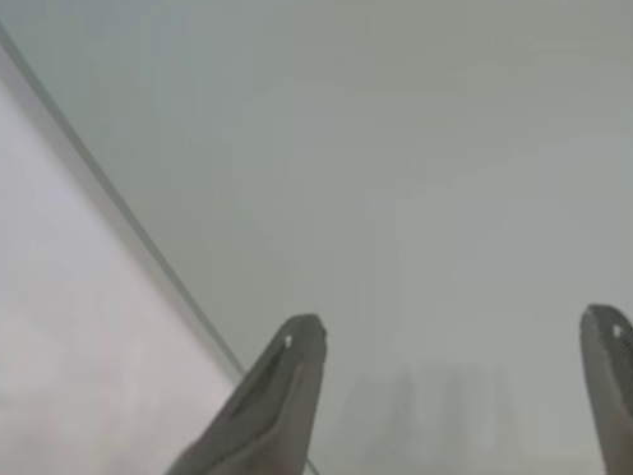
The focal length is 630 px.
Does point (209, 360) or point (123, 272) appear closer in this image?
point (123, 272)

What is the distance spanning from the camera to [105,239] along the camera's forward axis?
0.926 feet

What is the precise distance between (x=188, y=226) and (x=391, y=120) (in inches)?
3.81

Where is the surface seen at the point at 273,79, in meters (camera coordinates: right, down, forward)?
(-0.014, -0.055, 0.228)

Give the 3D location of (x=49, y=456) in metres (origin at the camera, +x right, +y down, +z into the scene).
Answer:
(-0.152, 0.128, 0.398)

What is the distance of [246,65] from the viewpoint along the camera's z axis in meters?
0.225

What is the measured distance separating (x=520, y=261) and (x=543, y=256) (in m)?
0.011

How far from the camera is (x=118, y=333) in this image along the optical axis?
0.322 meters

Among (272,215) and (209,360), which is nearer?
(272,215)

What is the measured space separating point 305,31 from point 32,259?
0.521 ft

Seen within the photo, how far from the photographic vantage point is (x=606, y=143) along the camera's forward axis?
0.764ft

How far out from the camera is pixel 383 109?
23.1 centimetres

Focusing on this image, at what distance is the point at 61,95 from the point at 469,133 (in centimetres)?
14.4

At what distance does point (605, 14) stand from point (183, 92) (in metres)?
0.149

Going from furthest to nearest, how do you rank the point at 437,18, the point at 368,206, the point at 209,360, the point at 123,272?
the point at 209,360 → the point at 123,272 → the point at 368,206 → the point at 437,18

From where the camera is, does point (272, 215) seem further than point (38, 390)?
No

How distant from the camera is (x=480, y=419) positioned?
36.2 centimetres

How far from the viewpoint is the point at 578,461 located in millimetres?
396

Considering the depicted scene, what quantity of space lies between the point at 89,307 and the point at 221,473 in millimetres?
249

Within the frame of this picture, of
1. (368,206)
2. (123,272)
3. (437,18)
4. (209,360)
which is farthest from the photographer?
(209,360)

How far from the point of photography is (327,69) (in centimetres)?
22.3

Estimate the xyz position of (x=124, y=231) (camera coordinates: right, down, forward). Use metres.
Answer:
(-0.077, -0.002, 0.282)

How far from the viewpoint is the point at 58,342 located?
12.88 inches
